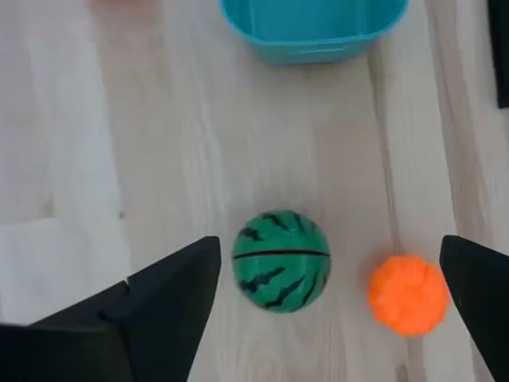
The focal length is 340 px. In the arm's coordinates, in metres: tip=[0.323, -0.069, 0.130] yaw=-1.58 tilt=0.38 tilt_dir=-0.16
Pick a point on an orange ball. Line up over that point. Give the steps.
Orange ball: pixel (408, 294)
Where the gripper would land: (312, 232)
Offset right in the image ~ 0.059 m
Offset up in the image ~ -0.039 m
Image right, in the arm's axes = (cos(yaw), sin(yaw)) = (cos(-1.58), sin(-1.58)) = (-0.009, -1.000)
Image up, in the arm's axes = (-sin(yaw), cos(yaw)) = (1.000, -0.009)
Move = offset right * image right + offset up * image up = 0.059 * (-0.009, -1.000) + (-0.039) * (1.000, -0.009) = (-0.040, -0.059) m
New position = tip + move = (0.323, -0.069) + (-0.040, -0.059) = (0.283, -0.128) m
Length of the move = sqrt((-0.040)**2 + (-0.059)**2) = 0.071 m
Already lined up (within 0.02 m)? 0.071 >= 0.02, so no
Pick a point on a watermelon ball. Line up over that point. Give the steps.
Watermelon ball: pixel (282, 261)
Where the gripper would land: (312, 232)
Offset right in the image ~ -0.017 m
Offset up in the image ~ -0.014 m
Image right, in the arm's axes = (cos(yaw), sin(yaw)) = (cos(-1.58), sin(-1.58)) = (-0.009, -1.000)
Image up, in the arm's axes = (-sin(yaw), cos(yaw)) = (1.000, -0.009)
Move = offset right * image right + offset up * image up = -0.017 * (-0.009, -1.000) + (-0.014) * (1.000, -0.009) = (-0.014, 0.017) m
New position = tip + move = (0.323, -0.069) + (-0.014, 0.017) = (0.309, -0.052) m
Length of the move = sqrt((-0.014)**2 + 0.017**2) = 0.022 m
Already lined up (within 0.02 m)? 0.022 >= 0.02, so no
